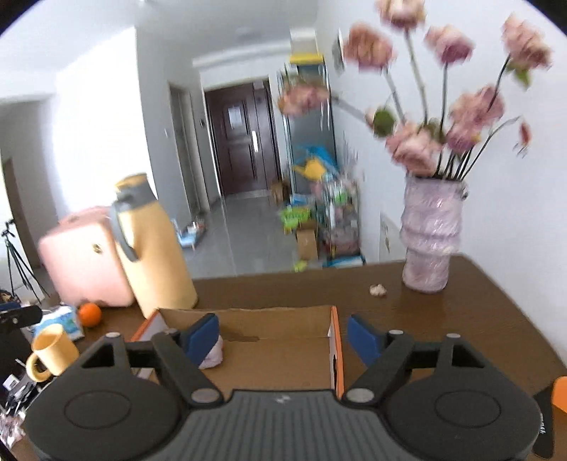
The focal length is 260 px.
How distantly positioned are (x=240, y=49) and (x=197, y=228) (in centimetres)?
310.8

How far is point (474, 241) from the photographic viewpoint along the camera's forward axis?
1.902 feet

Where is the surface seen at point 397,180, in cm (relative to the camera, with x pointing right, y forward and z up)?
(55.2, 116.5, 37.2)

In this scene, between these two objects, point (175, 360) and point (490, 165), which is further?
point (490, 165)

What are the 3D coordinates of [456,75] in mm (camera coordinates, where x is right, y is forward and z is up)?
(463, 463, 487)

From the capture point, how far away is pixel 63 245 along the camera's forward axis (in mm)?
486

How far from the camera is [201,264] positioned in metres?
2.616

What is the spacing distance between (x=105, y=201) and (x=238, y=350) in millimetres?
3060

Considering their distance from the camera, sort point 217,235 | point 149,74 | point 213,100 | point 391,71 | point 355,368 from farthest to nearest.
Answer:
1. point 213,100
2. point 217,235
3. point 149,74
4. point 391,71
5. point 355,368

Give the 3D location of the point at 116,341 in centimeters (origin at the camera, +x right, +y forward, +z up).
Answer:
(-6.0, 7.7, -3.0)

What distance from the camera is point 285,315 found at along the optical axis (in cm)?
42.5

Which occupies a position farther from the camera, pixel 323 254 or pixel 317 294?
pixel 323 254

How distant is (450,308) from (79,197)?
369.5 centimetres

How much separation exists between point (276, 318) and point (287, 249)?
2212 millimetres

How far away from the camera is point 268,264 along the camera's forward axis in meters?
2.403

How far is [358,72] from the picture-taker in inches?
53.89

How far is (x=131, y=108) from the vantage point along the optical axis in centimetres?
211.0

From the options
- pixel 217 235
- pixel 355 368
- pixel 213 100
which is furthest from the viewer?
pixel 213 100

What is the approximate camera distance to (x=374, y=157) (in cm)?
146.9

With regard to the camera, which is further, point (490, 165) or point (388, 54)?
point (490, 165)

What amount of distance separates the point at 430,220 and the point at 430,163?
0.612 ft

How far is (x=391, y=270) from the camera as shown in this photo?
0.602 meters

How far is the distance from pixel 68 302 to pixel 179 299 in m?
0.401
